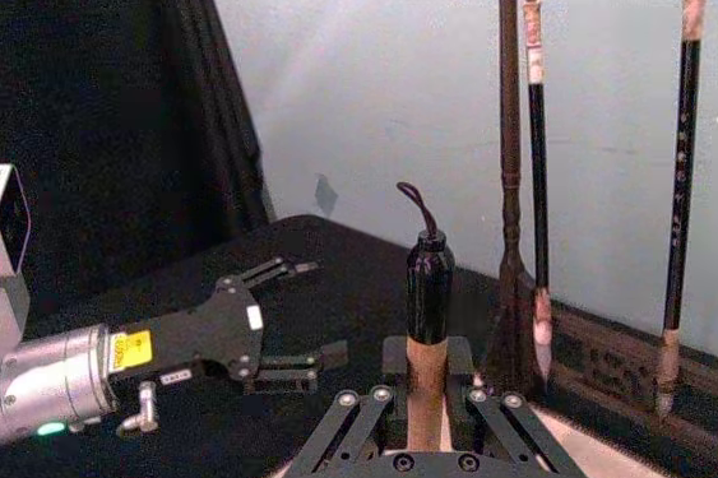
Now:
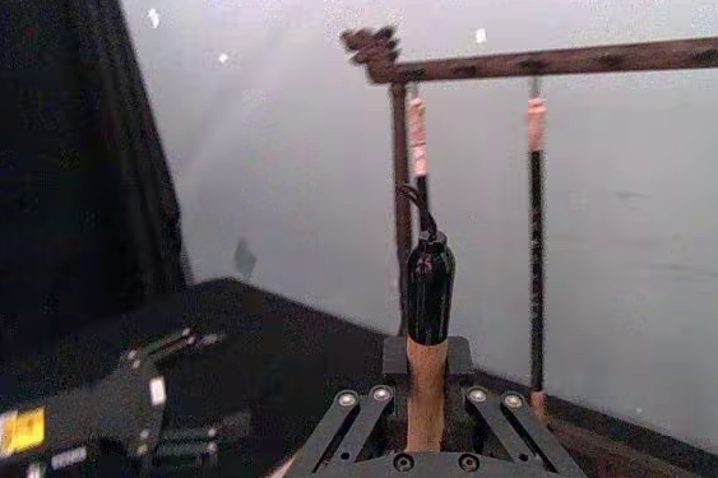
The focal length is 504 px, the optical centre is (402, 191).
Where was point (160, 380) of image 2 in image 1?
[255, 307]
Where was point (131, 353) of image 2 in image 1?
[227, 280]
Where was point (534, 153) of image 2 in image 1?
[691, 44]
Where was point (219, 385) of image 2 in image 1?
[308, 315]
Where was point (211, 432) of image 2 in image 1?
[309, 360]
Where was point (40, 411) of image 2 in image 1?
[146, 331]
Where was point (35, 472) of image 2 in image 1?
[146, 389]
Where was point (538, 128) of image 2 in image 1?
[698, 10]
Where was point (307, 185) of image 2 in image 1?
[389, 115]
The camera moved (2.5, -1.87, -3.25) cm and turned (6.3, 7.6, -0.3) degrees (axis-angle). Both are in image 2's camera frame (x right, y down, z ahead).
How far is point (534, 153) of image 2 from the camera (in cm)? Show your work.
Match in image 1: (691, 44)
Lens distortion: small
Corrected for the turn = (691, 44) rotated by (-6.3, -7.6, 0.3) degrees = (603, 111)
Parallax in x = 603 - 534 = 69 px
Pixels from centre = 603 - 402 = 201 px
Depth = (focal length * move right - pixels from centre * move ahead) / parallax = (504 * 2.5 - 201 * (-3.25)) / 69 = (1260 - (-653.25)) / 69 = 1913.25 / 69 = 27.7 cm
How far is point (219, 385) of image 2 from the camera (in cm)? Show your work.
Match in image 1: (308, 315)
Lens distortion: small
Corrected for the turn = (308, 315) rotated by (-6.3, -7.6, 0.3) degrees = (231, 381)
Parallax in x = 231 - 219 = 12 px
Pixels from centre = 231 - 402 = -171 px
Depth = (focal length * move right - pixels from centre * move ahead) / parallax = (504 * 2.5 - (-171) * (-3.25)) / 12 = (1260 - 555.75) / 12 = 704.25 / 12 = 58.7 cm
